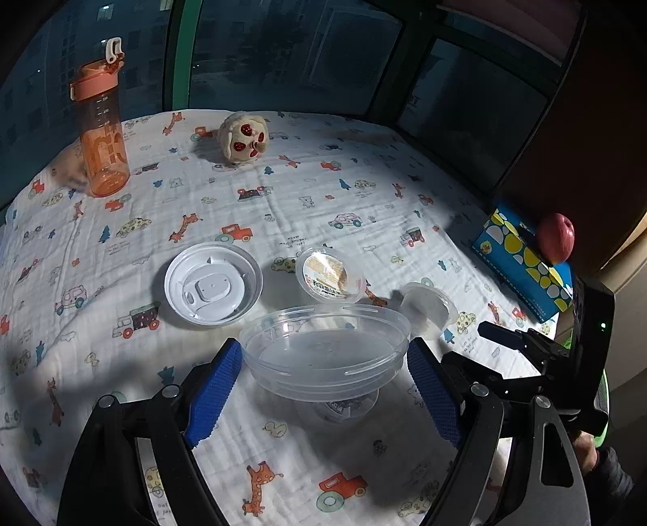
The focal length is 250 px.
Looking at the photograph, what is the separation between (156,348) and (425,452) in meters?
0.263

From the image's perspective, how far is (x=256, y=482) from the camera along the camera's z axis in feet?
0.445

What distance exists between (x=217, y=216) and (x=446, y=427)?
30.9cm

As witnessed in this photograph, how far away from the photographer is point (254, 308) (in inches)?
9.00

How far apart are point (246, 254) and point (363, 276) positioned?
5.18 inches

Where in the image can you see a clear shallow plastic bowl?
[325, 352]

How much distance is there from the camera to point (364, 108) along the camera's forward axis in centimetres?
65.3

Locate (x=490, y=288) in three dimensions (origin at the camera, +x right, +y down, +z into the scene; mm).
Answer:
(276, 21, 343)

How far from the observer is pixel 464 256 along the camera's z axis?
37.2cm

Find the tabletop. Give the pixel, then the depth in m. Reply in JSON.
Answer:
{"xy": [283, 194], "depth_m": 0.345}

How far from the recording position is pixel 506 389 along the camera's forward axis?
0.396 ft

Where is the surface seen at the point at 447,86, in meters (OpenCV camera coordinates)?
(0.416, -0.629, 0.575)

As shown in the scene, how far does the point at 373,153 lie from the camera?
52.8 centimetres

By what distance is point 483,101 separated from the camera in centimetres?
50.0

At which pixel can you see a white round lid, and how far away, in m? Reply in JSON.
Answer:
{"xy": [213, 283], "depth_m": 0.226}

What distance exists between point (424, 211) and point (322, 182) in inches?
7.62

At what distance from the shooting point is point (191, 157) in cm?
35.4

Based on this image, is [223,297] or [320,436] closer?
[320,436]

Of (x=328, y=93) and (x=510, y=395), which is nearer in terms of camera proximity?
(x=510, y=395)

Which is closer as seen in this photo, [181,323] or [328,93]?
[181,323]
